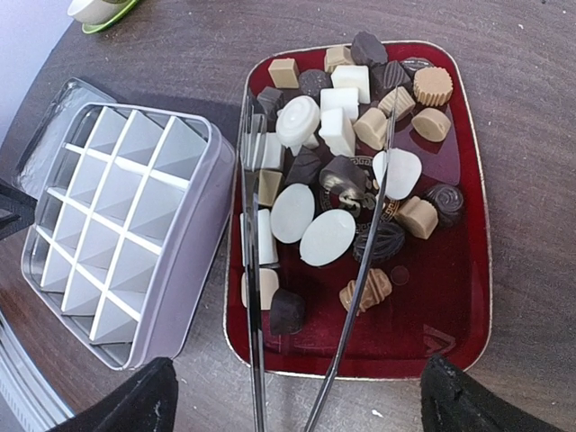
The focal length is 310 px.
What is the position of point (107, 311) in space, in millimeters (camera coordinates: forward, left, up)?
(180, 130, -68)

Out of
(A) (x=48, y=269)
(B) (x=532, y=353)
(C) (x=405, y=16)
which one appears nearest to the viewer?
(B) (x=532, y=353)

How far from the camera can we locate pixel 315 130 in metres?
0.213

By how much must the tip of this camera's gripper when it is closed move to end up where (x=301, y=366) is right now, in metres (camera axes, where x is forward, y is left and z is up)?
(0.083, -0.004, -0.041)

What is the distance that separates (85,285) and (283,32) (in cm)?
28.6

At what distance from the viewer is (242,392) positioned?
19.2cm

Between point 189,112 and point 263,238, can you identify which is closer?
point 263,238

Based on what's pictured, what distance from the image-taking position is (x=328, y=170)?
0.181 m

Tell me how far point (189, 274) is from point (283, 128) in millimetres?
118

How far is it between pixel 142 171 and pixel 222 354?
5.70 inches

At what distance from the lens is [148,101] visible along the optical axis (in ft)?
0.941

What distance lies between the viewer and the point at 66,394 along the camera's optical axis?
232 mm

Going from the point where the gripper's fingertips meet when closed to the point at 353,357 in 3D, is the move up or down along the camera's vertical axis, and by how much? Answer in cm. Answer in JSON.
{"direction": "down", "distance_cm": 3.8}

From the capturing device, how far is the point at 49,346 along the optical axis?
0.252 meters

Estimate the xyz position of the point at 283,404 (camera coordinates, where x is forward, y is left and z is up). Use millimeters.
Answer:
(184, 6, -132)

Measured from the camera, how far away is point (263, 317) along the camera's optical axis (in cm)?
20.2

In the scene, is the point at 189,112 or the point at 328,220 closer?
the point at 328,220

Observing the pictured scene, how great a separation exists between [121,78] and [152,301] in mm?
294

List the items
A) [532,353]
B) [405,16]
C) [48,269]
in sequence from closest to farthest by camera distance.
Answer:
[532,353]
[48,269]
[405,16]

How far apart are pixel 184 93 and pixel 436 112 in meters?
0.228

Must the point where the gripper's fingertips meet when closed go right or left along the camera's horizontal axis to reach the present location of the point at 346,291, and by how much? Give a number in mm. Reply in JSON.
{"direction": "right", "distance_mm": 31}

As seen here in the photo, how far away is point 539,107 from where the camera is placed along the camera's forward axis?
0.183 meters

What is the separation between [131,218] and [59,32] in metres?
0.622

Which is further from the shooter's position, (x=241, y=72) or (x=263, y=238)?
(x=241, y=72)

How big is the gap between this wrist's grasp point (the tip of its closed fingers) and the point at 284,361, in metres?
0.100

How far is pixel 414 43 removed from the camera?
202 millimetres

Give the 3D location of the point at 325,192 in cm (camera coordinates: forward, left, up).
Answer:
(21.1, -2.3, 1.5)
